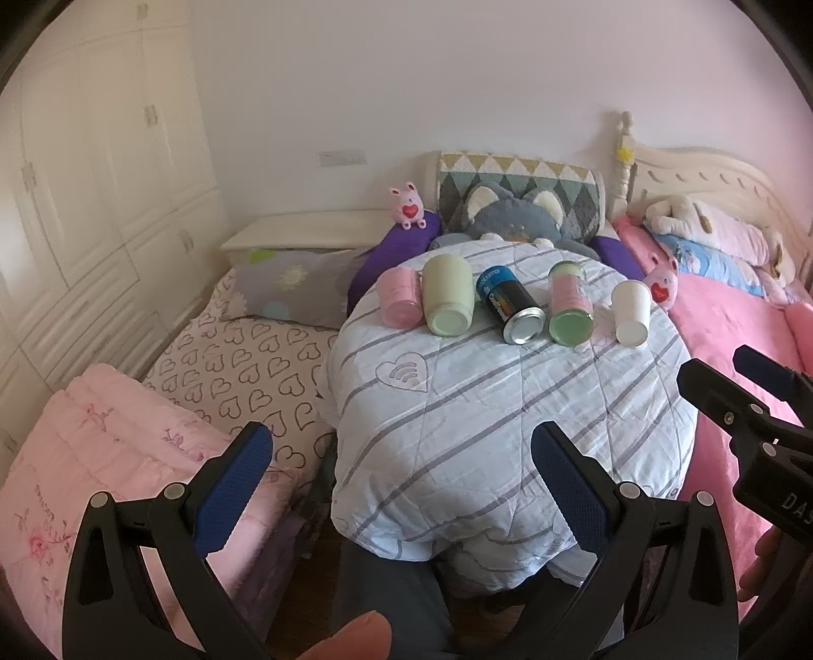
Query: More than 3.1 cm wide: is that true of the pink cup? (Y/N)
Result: Y
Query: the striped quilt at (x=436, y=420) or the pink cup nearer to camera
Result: striped quilt
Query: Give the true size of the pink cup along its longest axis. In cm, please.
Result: 8.8
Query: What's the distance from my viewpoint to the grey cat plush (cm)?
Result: 98.3
